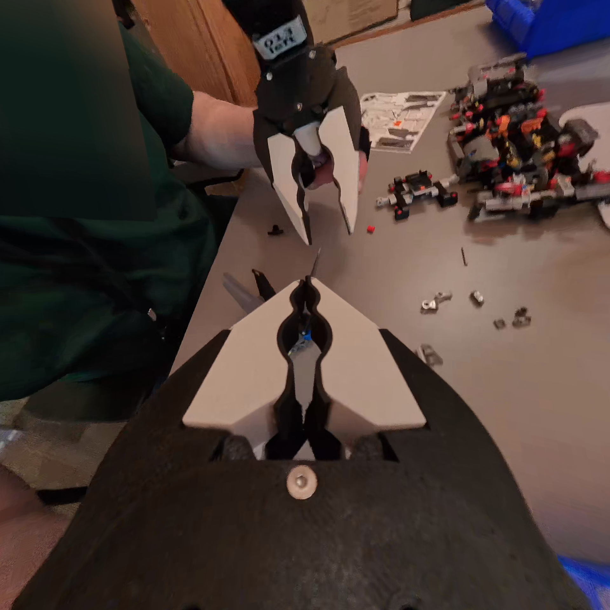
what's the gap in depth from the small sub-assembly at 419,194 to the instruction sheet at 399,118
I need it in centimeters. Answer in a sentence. The instruction sheet at 399,118 is more remote from the camera than the small sub-assembly at 419,194 by 10.5 cm.
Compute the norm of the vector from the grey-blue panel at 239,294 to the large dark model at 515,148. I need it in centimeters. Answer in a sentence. The direct distance between the grey-blue panel at 239,294 and the large dark model at 515,148 works out to 36.1 cm.
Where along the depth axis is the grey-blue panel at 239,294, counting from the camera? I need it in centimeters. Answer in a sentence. Measured from the camera, the grey-blue panel at 239,294 is 23.8 cm away.
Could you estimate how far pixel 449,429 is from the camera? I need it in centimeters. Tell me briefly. Along the camera's viewing axis, pixel 449,429 is 6.3 cm out.
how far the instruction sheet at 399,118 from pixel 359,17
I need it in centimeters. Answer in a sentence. Measured in 3D, the distance from the instruction sheet at 399,118 to pixel 359,17 is 39.8 cm.
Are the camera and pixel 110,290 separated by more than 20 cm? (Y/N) Y
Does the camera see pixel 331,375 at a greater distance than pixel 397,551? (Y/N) Y
